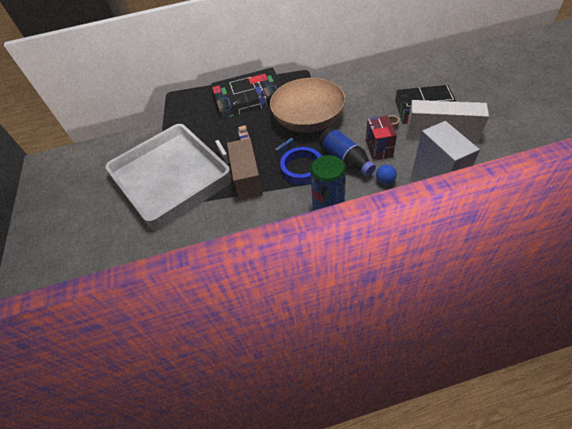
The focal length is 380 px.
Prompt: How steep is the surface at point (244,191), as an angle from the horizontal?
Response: 90°

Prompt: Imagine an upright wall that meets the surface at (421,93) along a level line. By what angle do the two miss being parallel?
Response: 90°

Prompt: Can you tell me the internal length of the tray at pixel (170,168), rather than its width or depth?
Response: 22 centimetres

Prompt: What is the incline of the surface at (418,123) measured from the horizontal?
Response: 90°

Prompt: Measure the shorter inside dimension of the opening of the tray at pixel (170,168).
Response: 20 centimetres

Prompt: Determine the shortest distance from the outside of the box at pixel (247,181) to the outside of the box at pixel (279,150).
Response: 5 centimetres

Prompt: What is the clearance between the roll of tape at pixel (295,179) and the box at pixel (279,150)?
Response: 2 centimetres

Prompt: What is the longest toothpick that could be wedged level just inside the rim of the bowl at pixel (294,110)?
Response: 18 centimetres

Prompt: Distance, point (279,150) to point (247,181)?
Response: 14 centimetres

